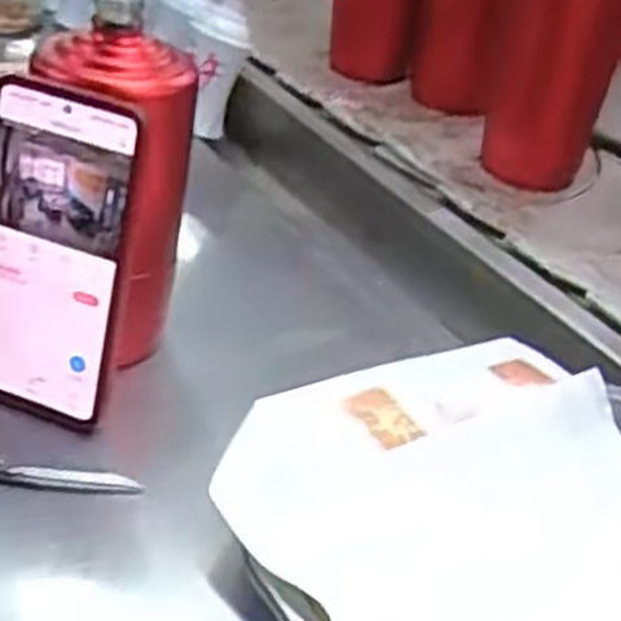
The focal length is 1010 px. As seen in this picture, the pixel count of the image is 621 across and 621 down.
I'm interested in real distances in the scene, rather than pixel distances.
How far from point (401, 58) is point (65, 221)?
1.843ft

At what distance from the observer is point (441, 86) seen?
3.050 feet

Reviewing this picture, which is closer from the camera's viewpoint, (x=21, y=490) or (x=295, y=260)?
(x=21, y=490)

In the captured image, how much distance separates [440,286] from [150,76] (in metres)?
0.299

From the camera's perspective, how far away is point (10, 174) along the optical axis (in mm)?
492

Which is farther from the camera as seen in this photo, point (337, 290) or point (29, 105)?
point (337, 290)

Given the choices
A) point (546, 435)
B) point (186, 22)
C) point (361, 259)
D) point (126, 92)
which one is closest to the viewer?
point (126, 92)

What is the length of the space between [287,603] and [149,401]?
21.9cm

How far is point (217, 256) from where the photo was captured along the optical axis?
2.736ft

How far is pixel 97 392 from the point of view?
0.505 meters

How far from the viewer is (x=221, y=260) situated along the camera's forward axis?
0.829 metres

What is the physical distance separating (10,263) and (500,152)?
45.4 centimetres

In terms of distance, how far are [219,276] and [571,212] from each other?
0.280 meters

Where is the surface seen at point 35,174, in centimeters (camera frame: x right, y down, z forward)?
(-13.4, -6.6, 48.8)

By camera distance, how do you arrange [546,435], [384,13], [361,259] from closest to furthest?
1. [546,435]
2. [361,259]
3. [384,13]

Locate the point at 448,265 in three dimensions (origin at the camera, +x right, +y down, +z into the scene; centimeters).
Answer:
(9.7, -3.1, 72.1)

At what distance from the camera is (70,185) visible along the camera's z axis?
48.5 cm

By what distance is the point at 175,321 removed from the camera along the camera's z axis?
0.825m

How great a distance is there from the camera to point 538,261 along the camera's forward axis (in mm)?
693

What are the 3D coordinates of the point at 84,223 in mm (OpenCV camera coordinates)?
(-110, -42, 487)

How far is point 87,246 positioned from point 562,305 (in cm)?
31.8

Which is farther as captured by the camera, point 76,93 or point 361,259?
point 361,259

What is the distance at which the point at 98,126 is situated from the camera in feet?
1.534
